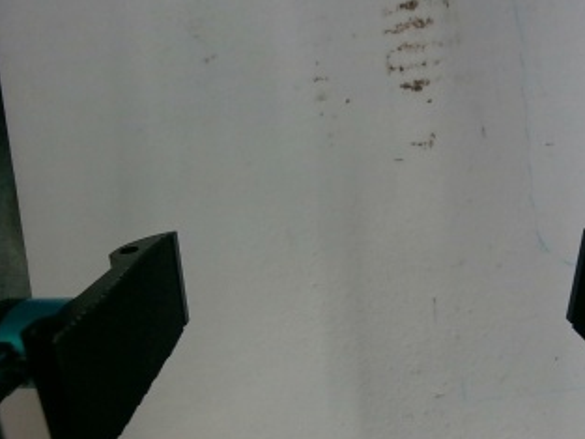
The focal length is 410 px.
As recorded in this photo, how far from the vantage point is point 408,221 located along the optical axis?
233 mm

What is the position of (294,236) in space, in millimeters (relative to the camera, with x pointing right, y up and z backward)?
(2, -10, -241)

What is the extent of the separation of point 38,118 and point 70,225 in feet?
0.21

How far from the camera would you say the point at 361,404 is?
24.2cm

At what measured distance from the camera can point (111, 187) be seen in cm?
25.0

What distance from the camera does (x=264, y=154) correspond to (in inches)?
9.43

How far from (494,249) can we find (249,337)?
155 mm

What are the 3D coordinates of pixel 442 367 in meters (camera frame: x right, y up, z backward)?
(0.090, -0.089, -0.236)

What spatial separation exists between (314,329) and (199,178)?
0.370ft

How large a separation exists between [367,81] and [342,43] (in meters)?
0.03

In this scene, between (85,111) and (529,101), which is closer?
(529,101)

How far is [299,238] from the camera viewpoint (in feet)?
0.79

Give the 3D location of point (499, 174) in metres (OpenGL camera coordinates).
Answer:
(0.121, 0.026, -0.226)

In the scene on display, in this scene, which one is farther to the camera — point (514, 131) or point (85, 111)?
point (85, 111)

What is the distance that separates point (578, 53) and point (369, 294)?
0.606ft

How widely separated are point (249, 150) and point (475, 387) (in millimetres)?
196

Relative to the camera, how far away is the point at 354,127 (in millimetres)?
233

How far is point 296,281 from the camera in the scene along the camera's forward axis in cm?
24.2

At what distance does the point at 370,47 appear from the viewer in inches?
9.03

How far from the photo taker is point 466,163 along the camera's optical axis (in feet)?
0.75
